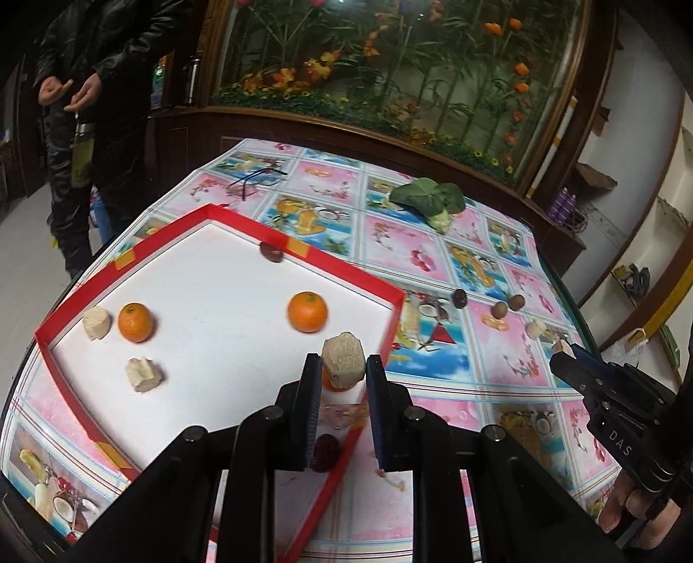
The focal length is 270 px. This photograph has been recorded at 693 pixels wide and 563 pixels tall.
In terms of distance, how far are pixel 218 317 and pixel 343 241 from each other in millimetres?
195

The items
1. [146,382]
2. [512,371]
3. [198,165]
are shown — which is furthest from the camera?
[198,165]

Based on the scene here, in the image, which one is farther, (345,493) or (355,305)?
(355,305)

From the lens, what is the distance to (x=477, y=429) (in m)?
0.202

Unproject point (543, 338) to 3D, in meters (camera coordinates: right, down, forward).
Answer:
(0.310, 0.071, 0.326)

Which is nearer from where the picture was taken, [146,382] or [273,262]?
[146,382]

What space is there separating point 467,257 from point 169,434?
0.464 meters

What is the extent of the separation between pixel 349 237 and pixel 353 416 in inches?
9.97

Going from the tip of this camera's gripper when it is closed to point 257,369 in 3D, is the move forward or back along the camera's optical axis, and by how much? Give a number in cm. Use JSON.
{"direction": "forward", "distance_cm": 6.1}

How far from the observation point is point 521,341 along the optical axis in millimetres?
308

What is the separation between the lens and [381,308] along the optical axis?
0.277m

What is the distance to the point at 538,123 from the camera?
94.6 cm

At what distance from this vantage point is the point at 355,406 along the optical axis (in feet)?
0.547

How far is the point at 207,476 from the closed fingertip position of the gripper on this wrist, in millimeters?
88

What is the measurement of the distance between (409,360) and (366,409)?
9.2 centimetres

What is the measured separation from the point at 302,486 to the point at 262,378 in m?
0.085

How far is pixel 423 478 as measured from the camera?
0.048 metres

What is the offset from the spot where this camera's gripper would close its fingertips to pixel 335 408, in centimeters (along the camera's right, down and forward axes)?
(-0.5, 4.2, 3.8)

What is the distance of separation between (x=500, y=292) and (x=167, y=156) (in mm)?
1510

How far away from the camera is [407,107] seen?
1.042 m

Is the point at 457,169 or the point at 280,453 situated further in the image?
the point at 457,169

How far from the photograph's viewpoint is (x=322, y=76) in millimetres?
922

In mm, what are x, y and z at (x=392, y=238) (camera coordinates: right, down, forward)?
(73, -82, 390)

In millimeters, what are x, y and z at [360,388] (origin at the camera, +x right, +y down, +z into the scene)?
(13, 75, 203)

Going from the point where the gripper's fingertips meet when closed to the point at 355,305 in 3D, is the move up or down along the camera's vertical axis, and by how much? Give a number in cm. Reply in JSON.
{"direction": "up", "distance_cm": 2.2}

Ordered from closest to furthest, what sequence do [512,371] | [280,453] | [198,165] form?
[280,453]
[512,371]
[198,165]

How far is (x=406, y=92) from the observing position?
993 millimetres
